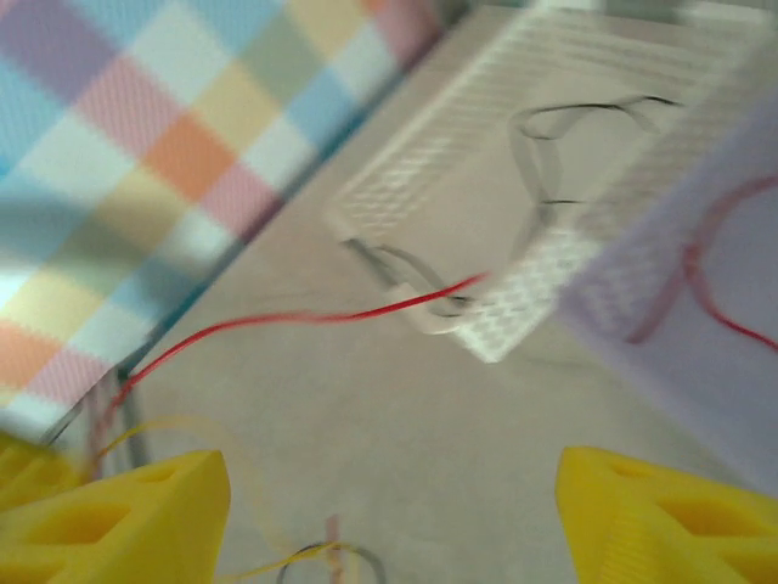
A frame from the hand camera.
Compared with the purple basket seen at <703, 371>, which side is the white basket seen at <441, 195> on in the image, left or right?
left

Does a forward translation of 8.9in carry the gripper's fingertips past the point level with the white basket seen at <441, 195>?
no

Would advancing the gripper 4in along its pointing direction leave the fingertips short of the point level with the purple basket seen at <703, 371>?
yes

